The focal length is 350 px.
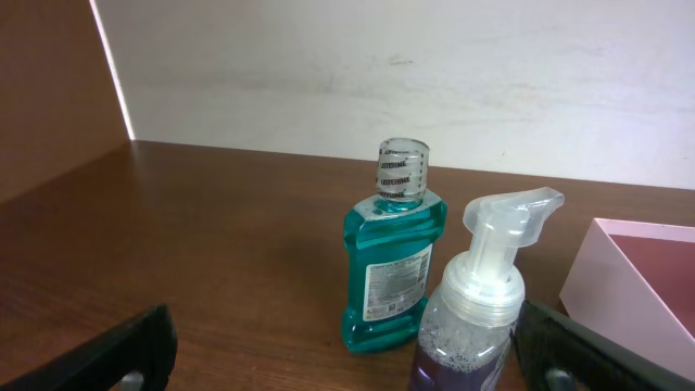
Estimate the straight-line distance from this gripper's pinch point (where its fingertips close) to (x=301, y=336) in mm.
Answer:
227

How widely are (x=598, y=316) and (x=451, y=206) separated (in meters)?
0.24

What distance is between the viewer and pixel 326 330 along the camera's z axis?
308 mm

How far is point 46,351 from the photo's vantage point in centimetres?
28.4

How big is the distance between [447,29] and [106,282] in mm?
542

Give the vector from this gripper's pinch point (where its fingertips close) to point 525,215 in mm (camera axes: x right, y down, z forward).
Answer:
(85, -25, 72)

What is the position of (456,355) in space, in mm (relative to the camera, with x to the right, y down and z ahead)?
(54, 80, 176)

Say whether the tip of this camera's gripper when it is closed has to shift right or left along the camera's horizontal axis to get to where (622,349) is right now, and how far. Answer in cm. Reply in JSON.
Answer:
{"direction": "right", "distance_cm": 5.4}

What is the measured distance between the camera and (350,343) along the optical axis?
0.28 metres

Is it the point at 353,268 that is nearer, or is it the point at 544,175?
the point at 353,268

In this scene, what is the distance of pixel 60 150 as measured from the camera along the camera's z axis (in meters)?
0.56

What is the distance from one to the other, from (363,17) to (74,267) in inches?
19.55

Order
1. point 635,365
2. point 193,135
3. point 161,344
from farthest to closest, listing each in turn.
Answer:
point 193,135 > point 161,344 > point 635,365

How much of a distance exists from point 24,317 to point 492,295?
1.288 feet

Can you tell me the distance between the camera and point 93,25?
60.0 centimetres

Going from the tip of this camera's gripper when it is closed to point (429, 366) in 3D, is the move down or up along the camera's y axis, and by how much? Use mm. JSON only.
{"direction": "down", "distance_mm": 56}

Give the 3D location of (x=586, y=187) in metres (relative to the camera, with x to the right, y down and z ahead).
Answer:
(0.384, -0.015, 0.564)

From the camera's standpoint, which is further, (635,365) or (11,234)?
(11,234)

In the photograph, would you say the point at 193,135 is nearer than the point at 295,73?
No

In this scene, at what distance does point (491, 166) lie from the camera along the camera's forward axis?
1.988ft

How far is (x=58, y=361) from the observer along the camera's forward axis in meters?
0.06

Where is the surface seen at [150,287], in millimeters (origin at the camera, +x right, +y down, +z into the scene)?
(-199, 91, 350)

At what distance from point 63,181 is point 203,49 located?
1.008ft

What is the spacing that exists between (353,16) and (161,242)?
419 mm

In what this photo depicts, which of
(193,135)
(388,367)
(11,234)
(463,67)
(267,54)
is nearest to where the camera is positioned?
(388,367)

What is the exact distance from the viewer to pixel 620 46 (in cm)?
49.1

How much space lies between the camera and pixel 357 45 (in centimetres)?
55.4
